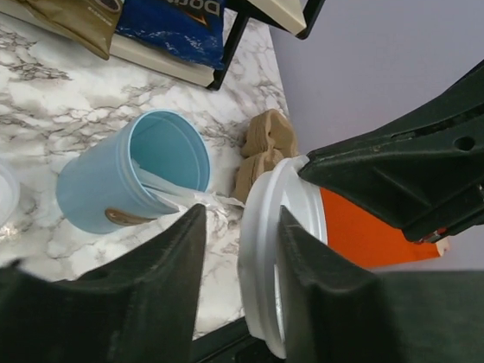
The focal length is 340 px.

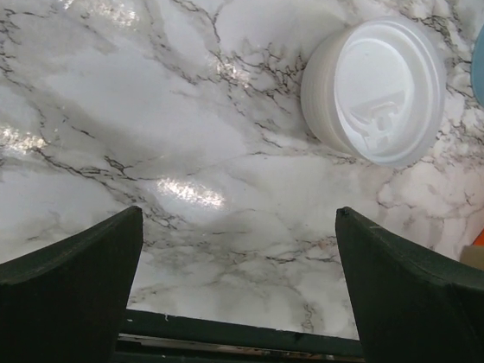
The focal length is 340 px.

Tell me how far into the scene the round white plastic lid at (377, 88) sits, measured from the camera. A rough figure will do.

0.22 meters

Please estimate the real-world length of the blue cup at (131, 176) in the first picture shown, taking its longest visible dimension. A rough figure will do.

0.19 meters

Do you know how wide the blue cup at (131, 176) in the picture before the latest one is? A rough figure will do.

0.09 meters

